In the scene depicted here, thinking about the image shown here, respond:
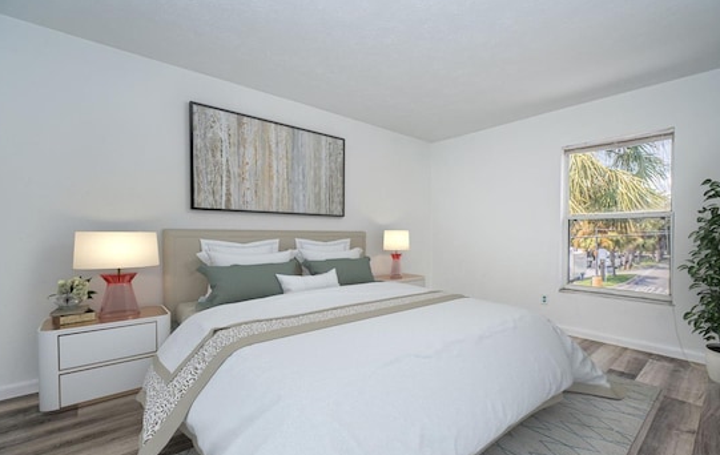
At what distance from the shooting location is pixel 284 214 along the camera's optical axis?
12.2 ft

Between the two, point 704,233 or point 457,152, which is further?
point 457,152

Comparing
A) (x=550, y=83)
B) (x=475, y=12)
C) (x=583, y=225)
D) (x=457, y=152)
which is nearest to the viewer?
(x=475, y=12)

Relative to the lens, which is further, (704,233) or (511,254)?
(511,254)

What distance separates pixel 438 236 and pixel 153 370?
4.01 metres

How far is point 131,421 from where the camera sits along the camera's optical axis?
6.79ft

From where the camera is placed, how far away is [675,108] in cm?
318

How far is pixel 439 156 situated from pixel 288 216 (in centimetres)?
262

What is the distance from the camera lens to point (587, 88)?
3.38 m

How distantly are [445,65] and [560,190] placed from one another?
81.7 inches

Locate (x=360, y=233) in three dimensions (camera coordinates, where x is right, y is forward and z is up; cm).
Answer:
(1, 426, -8)

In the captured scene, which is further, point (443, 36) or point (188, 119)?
point (188, 119)

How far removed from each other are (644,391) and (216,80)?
4331 millimetres

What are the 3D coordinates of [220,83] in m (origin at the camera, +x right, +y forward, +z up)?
(-1.29, 3.34, 1.33)

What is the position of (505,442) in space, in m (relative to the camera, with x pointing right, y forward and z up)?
(0.80, 1.85, -1.19)

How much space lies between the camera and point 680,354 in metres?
3.06

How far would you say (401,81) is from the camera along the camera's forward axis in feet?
10.8

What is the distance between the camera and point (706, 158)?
3.00 meters

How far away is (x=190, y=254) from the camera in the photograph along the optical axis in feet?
9.92

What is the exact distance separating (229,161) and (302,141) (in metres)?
0.86

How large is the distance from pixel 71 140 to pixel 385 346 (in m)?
2.74

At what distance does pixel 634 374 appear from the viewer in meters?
2.75

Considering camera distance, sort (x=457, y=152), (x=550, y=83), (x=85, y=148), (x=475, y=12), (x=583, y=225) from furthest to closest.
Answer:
(x=457, y=152), (x=583, y=225), (x=550, y=83), (x=85, y=148), (x=475, y=12)
